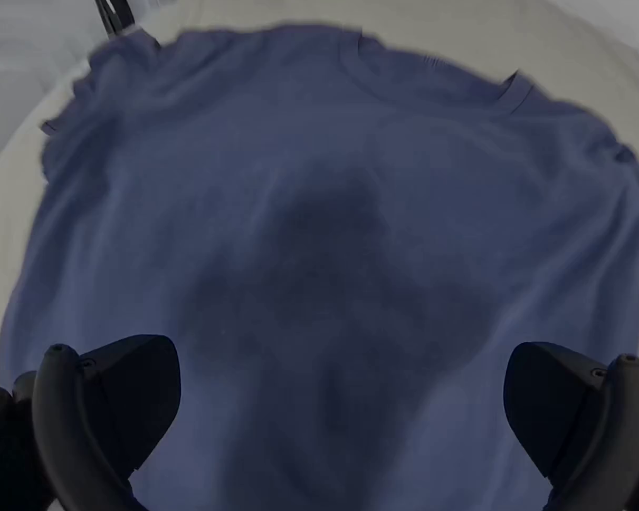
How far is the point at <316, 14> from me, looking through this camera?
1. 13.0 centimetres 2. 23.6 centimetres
2
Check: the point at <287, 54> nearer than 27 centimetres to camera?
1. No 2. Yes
2
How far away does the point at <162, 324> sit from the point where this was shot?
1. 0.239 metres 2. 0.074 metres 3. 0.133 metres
3
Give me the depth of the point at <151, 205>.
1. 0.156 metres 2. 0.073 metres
1
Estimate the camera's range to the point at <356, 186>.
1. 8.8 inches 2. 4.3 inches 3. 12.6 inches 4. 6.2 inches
4
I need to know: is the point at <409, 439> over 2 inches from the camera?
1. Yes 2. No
1
